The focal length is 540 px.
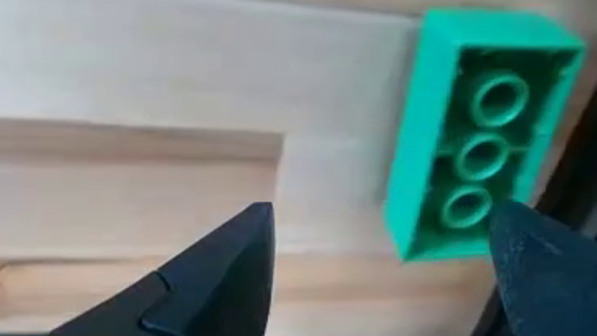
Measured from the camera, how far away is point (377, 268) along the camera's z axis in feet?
0.58

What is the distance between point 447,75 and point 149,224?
0.09 m

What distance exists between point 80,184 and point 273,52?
0.194 feet

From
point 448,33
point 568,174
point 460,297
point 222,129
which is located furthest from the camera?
point 460,297

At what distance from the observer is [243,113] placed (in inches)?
5.27

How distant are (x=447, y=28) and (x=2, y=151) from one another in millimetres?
106

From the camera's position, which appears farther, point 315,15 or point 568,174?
point 568,174

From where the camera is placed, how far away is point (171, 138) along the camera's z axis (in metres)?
0.14

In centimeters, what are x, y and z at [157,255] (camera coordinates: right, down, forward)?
(-4.0, 2.5, 15.8)

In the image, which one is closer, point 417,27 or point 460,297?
point 417,27

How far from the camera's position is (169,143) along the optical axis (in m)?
0.14

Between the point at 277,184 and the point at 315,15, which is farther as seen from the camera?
the point at 277,184

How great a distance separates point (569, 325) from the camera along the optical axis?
0.07 meters

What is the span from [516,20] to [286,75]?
0.183 ft

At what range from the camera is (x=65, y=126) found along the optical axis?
0.421ft

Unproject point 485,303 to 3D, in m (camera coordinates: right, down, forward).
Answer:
(0.070, 0.050, 0.199)

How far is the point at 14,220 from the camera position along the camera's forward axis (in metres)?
0.14

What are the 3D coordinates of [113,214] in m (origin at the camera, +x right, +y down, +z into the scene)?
(-0.048, 0.012, 0.146)

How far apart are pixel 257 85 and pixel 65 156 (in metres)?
0.05

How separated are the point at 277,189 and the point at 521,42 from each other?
75mm

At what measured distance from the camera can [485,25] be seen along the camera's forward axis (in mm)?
115

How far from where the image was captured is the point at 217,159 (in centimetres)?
14.1

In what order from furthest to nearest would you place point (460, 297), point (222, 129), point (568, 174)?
point (460, 297) > point (568, 174) > point (222, 129)
